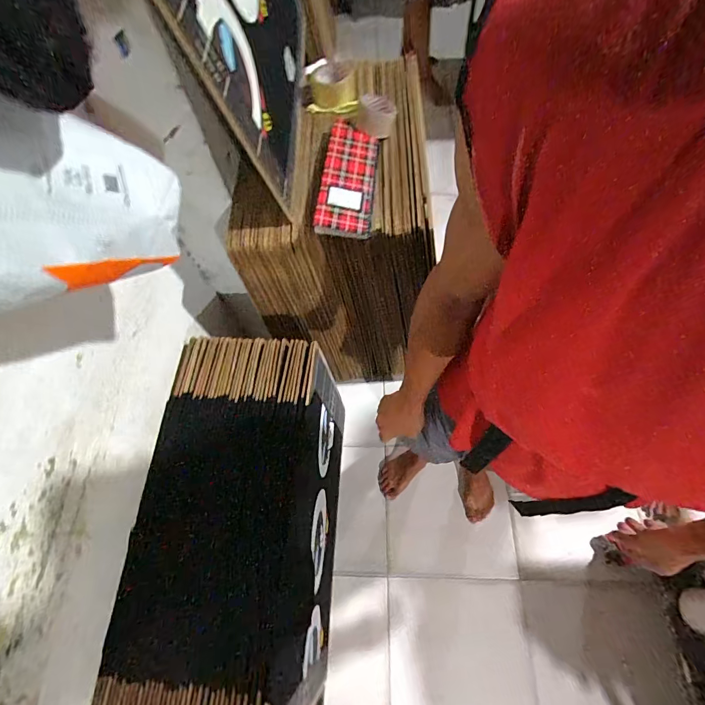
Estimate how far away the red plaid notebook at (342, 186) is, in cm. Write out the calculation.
Edge pixels: (345, 121), (331, 236)
True size ~ 23.7 cm
Apparent size = sqrt((345 - 331)**2 + (236 - 121)**2) = 116 px
Focal length ~ 380 px
Depth = focal length * true size / apparent size = 380 * 23.7 / 116 = 77.6 cm
